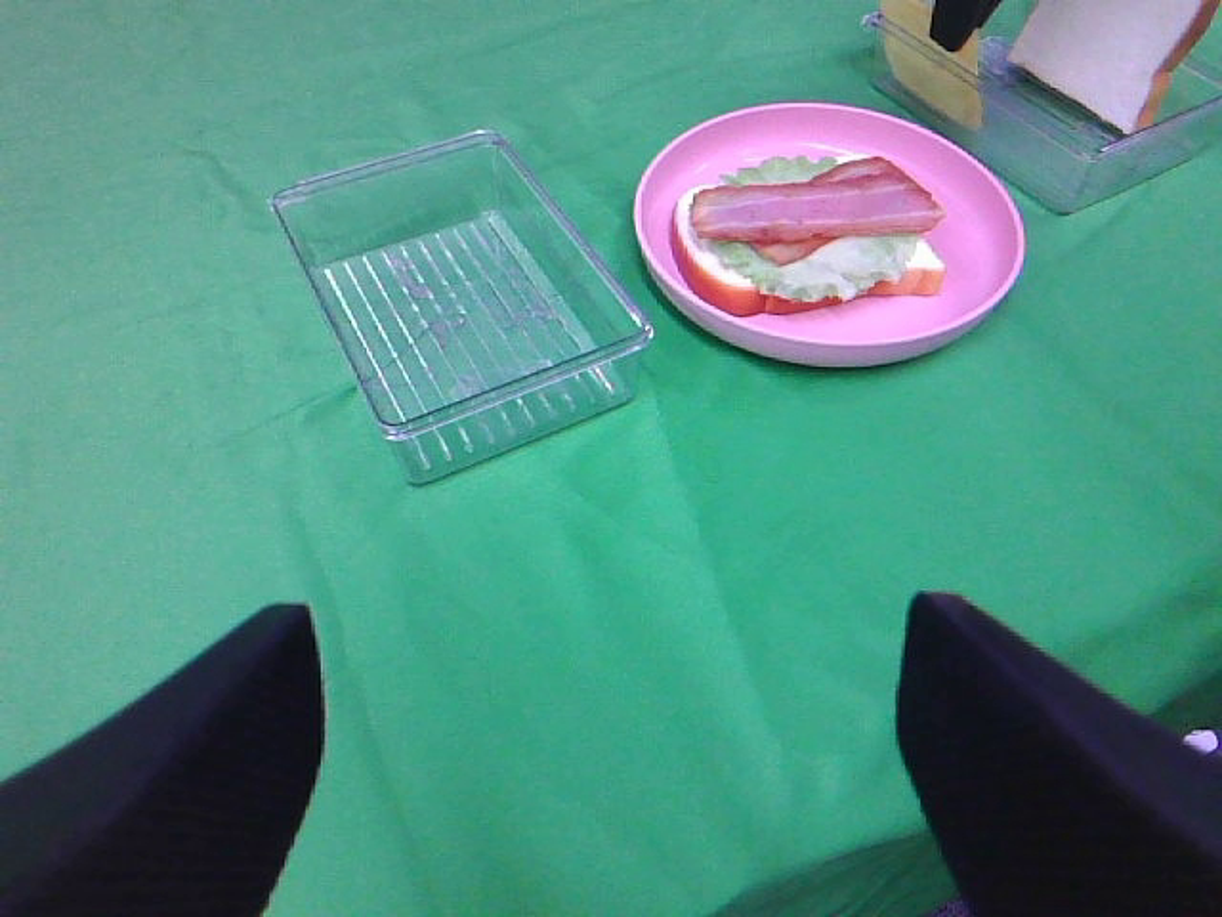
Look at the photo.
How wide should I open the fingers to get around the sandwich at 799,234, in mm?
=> 143 millimetres
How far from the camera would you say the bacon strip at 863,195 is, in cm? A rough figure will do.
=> 52 centimetres
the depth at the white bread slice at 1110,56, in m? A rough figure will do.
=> 0.61 metres
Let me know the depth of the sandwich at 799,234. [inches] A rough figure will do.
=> 20 inches
